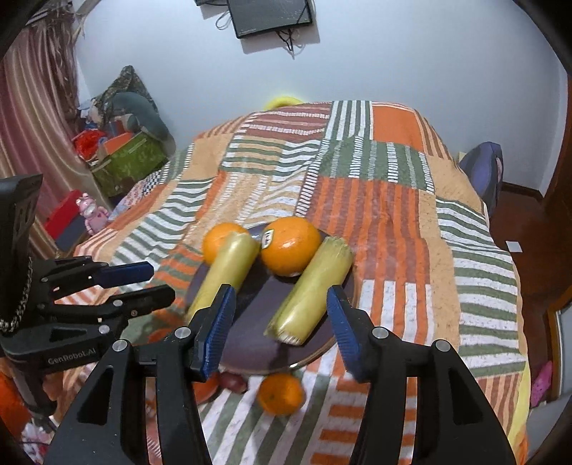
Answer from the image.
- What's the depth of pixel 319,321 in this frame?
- 18.3 cm
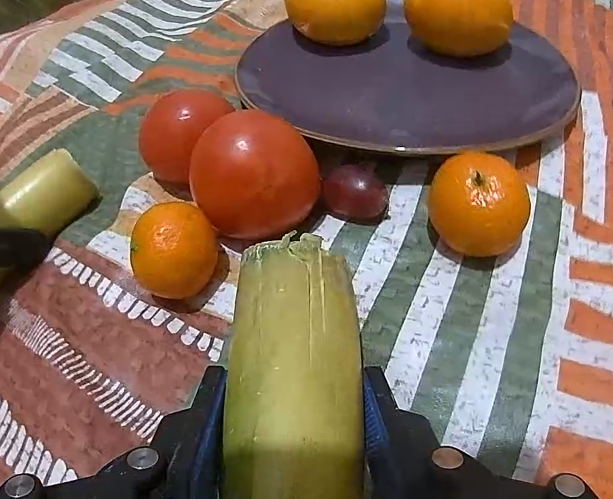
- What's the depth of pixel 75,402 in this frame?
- 11.4 cm
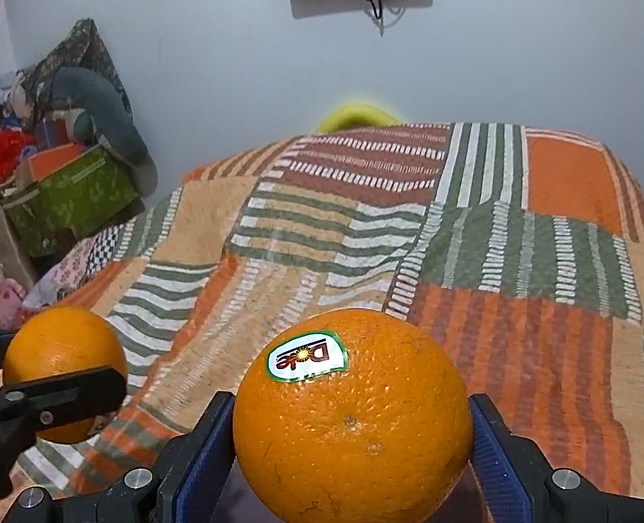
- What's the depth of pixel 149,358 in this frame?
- 33.7 cm
